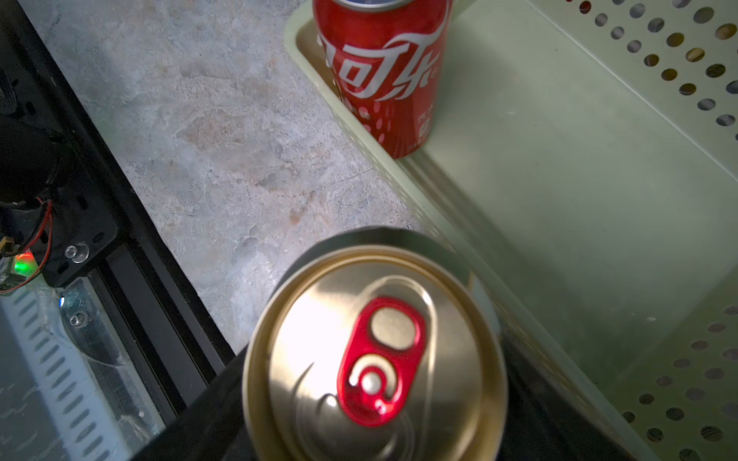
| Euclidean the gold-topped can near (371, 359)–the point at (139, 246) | 25.6 centimeters |
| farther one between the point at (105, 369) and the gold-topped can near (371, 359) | The point at (105, 369) |
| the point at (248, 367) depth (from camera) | 6.3 centimeters |
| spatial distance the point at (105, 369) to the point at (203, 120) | 20.5 centimeters |
